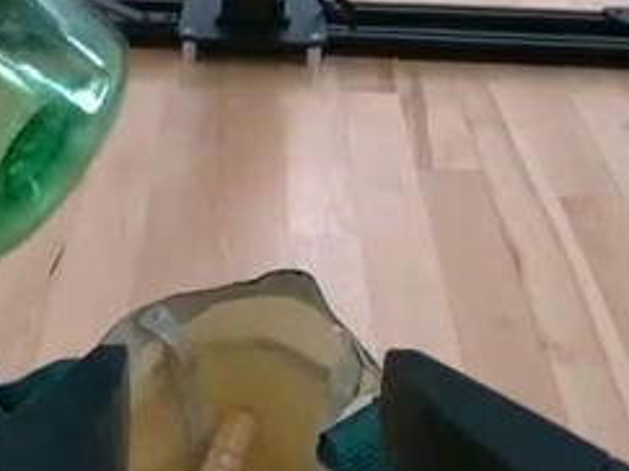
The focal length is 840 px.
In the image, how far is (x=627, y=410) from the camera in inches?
18.22

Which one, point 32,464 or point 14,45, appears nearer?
point 32,464

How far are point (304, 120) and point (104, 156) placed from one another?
0.518ft

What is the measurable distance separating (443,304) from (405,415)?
41.6 cm

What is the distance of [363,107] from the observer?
0.674 meters

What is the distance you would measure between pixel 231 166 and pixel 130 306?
0.155m

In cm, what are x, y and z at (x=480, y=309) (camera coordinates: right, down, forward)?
(9.4, 4.3, 51.0)

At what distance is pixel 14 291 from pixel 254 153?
8.21 inches

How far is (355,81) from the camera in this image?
70.5cm

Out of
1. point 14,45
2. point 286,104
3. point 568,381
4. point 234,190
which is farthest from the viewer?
point 286,104

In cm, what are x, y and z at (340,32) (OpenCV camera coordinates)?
(1.9, -17.5, 73.8)

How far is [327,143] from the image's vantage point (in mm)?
630

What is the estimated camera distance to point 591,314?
1.703 feet

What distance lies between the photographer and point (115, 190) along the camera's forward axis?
0.559 metres

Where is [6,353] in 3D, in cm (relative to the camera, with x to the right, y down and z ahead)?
(-16.8, 6.4, 43.8)

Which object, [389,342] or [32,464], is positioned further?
[389,342]

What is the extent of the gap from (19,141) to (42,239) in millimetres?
326

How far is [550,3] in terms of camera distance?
0.843 meters

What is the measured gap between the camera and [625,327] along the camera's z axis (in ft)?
1.681

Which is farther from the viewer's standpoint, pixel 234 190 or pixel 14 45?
pixel 234 190

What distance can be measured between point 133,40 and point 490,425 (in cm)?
67.8

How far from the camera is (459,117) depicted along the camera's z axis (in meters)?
0.677

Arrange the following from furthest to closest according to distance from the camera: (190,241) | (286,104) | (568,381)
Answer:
(286,104), (190,241), (568,381)
